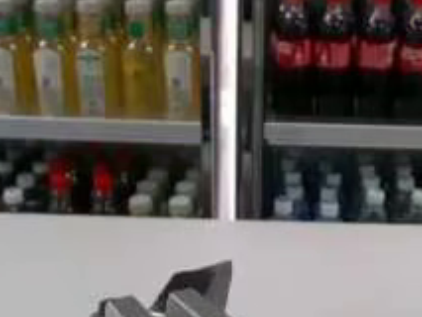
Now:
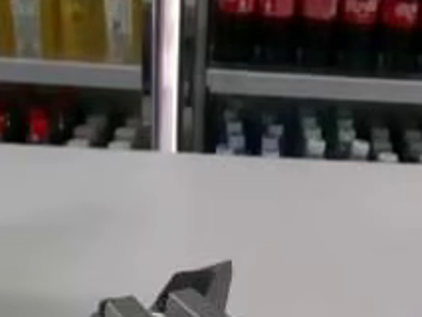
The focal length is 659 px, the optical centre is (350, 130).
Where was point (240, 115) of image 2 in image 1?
[299, 166]
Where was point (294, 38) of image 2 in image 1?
[350, 88]
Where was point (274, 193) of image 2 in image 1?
[335, 258]
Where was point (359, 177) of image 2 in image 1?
out of view
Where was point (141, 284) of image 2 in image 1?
out of view
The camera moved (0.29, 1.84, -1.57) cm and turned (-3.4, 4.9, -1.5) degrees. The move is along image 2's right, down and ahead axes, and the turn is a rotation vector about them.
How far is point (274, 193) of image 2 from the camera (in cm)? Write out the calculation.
Same point in image 1: (335, 258)
Lens distortion: small
With the camera's turn undone = (335, 258) rotated by (3.4, -4.9, 1.5) degrees = (276, 217)
Shift in y = 217 - 193 = 24 px
Pixels from centre = 217 - 130 = 87 px
Depth = (focal length · move down - pixels from centre · move ahead) / shift = (659 · 1.84 - 87 · (-1.57)) / 24 = (1212.56 - (-136.59)) / 24 = 1349.15 / 24 = 56.2 cm
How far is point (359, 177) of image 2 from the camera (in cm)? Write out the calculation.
Same point in image 1: out of view, so can't triangulate
Estimated depth ≈ 60.4 cm
